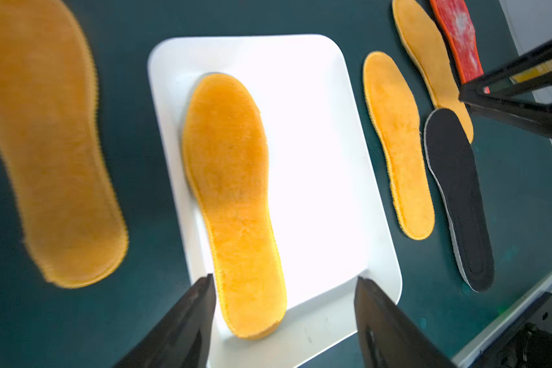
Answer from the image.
[request] What lateral correction lines the TCP up with the orange plush insole at column 224, row 138?
(1) right: 6.0 centimetres
(2) left: 6.0 centimetres
[reply] (2) left: 6.0 centimetres
[request] What lateral correction lines the TCP up with the black insole at column 450, row 157?
(1) left: 23.2 centimetres
(2) right: 23.2 centimetres
[reply] (2) right: 23.2 centimetres
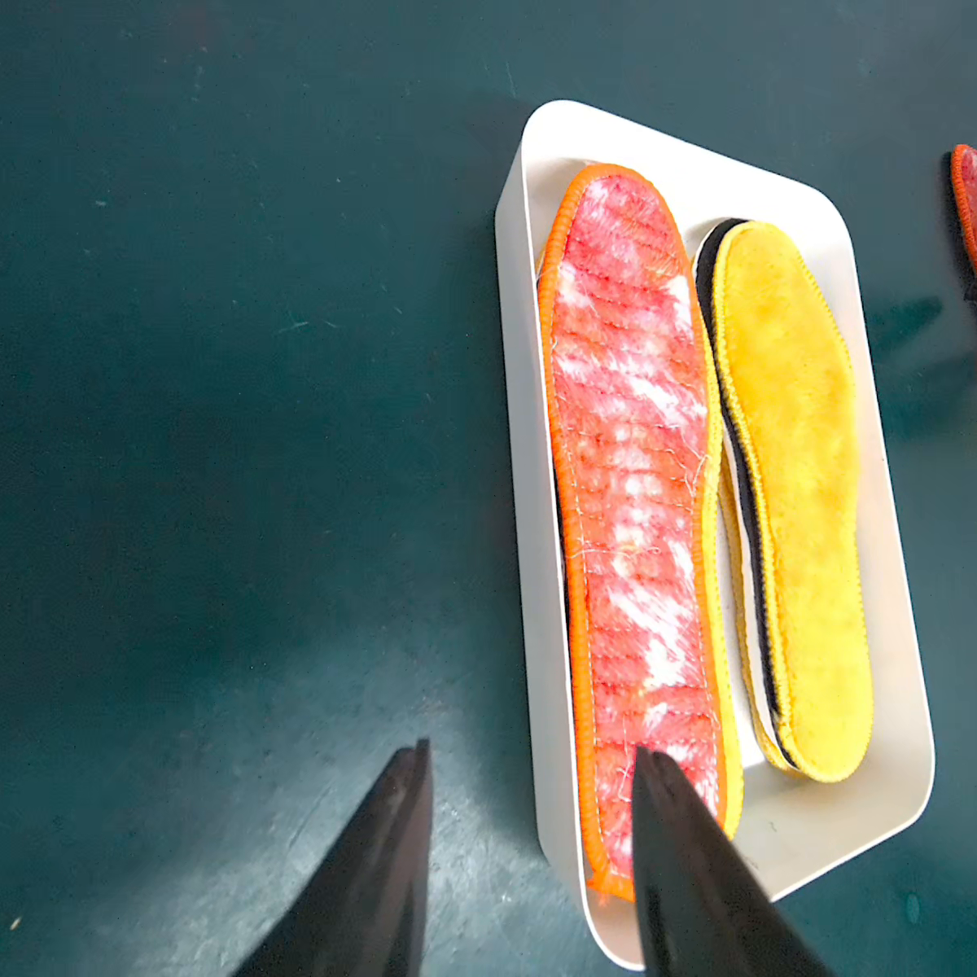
[request] What lateral correction lines the TCP up with the shallow white plastic tray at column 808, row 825?
(1) left: 10.9 centimetres
(2) right: 10.9 centimetres
[reply] (2) right: 10.9 centimetres
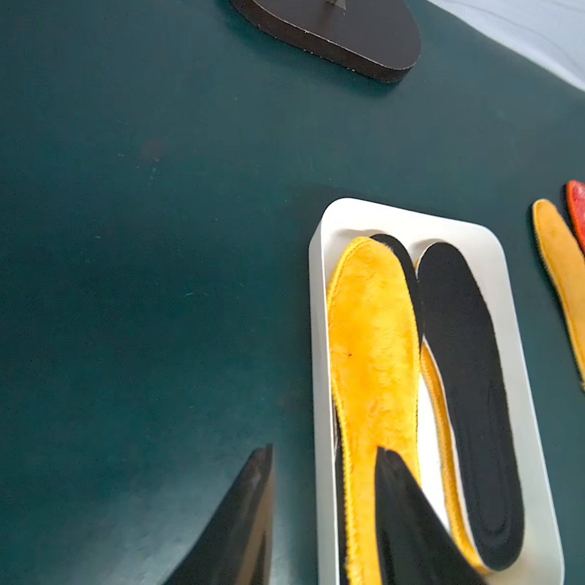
[request] What lateral correction lines the TCP up with the black insole at column 460, row 332?
(1) left: 10.9 centimetres
(2) right: 10.9 centimetres
[reply] (2) right: 10.9 centimetres
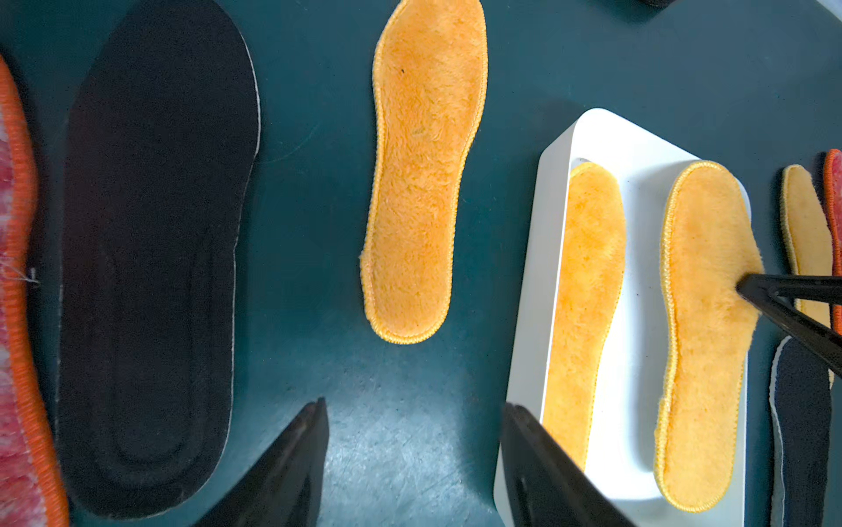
[request] What lateral correction lines the TCP up with the orange plush insole at column 594, row 224?
(1) right: 12.8 centimetres
(2) left: 12.8 centimetres
[reply] (1) right: 12.8 centimetres
